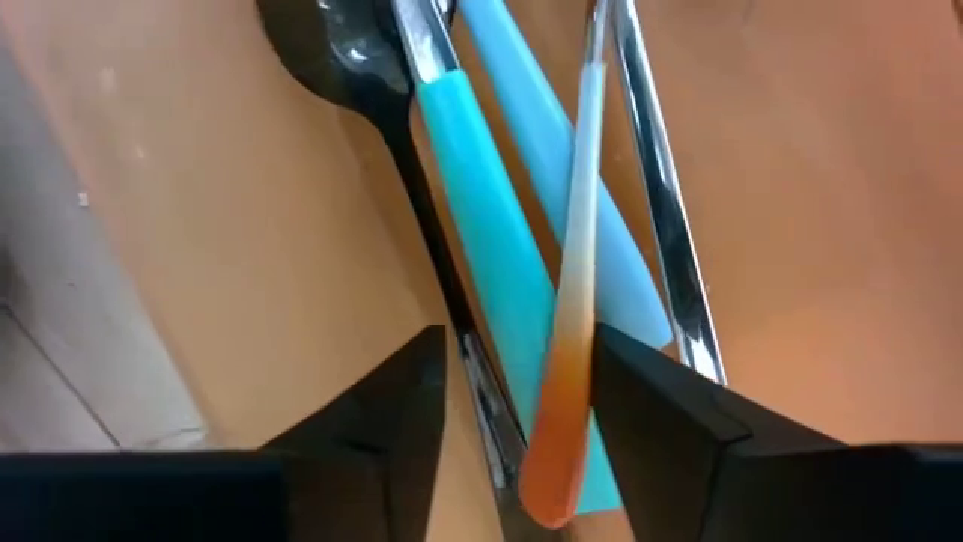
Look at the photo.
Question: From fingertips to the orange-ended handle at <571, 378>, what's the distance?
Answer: 1.3 cm

